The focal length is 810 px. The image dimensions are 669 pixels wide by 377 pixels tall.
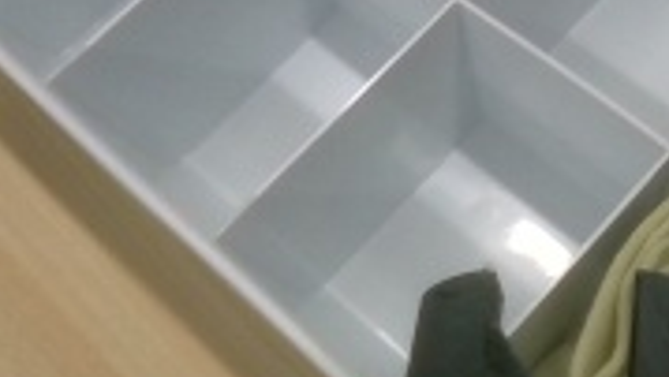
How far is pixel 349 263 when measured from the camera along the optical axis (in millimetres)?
229

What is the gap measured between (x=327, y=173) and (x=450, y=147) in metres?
0.049

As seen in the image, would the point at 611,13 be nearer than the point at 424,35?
No

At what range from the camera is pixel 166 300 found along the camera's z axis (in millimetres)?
244

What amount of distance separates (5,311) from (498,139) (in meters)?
0.154

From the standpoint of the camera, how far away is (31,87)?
180mm

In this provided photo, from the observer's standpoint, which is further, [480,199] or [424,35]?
[480,199]

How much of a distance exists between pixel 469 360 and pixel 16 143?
233 millimetres

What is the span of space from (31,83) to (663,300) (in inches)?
5.43

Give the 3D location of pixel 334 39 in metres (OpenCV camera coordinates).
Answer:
(0.001, -0.046, 0.262)

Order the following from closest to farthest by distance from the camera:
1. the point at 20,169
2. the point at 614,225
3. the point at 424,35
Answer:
the point at 614,225
the point at 424,35
the point at 20,169

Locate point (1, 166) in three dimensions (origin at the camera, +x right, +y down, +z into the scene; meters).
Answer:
(-0.102, -0.006, 0.280)

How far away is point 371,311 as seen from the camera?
222 mm

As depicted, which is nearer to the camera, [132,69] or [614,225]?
[614,225]

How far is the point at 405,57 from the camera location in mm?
190

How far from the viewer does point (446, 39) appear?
0.646 feet

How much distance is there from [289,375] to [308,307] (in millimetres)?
20

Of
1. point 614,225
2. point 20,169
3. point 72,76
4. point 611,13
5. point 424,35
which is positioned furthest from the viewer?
point 20,169

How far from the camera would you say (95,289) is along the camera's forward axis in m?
0.252

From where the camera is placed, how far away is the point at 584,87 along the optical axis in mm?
171

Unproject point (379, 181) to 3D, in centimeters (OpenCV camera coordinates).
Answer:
(1.2, -0.2, 21.6)

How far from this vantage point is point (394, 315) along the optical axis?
0.219 m

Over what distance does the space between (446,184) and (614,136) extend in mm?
64
